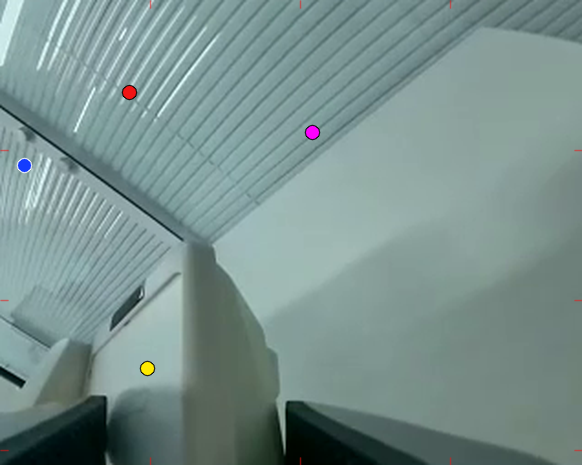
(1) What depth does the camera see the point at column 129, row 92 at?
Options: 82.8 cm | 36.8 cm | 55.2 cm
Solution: 36.8 cm
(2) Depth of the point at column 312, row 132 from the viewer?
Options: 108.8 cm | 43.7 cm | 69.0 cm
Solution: 43.7 cm
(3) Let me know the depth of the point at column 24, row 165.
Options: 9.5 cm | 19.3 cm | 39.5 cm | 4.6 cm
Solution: 39.5 cm
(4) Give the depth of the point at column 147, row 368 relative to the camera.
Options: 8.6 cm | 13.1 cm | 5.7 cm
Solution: 8.6 cm
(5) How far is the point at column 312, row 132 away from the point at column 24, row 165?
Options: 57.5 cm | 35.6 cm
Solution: 57.5 cm
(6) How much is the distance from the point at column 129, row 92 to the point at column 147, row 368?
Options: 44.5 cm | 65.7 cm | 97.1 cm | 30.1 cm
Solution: 44.5 cm
